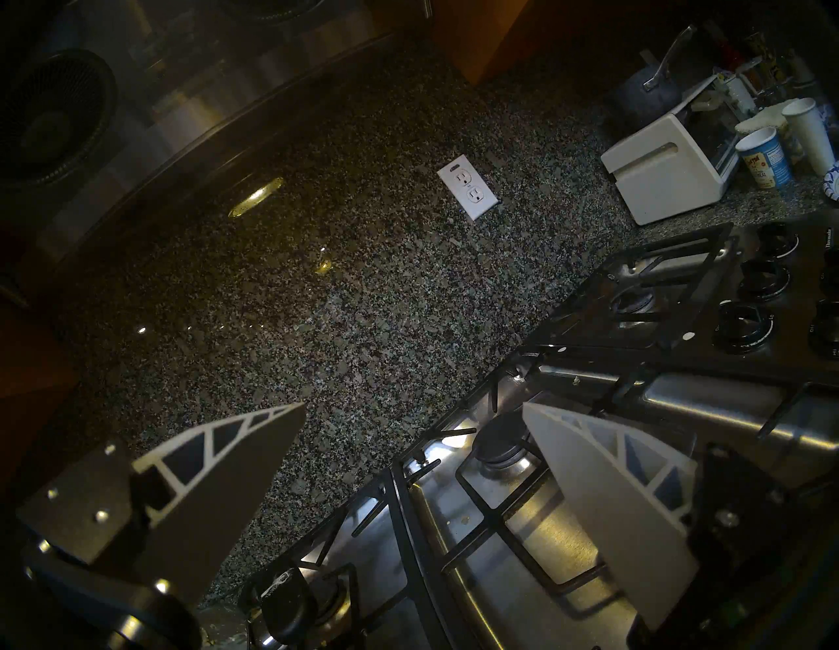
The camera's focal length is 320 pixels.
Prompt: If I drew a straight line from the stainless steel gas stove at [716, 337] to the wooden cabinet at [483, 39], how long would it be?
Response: The segment joining the stainless steel gas stove at [716, 337] and the wooden cabinet at [483, 39] has a length of 0.587 metres.

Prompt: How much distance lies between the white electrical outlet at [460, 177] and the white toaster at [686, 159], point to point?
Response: Straight-line distance, the white electrical outlet at [460, 177] to the white toaster at [686, 159]: 0.415 metres.

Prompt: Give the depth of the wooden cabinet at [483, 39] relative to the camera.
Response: The depth at the wooden cabinet at [483, 39] is 0.488 metres.

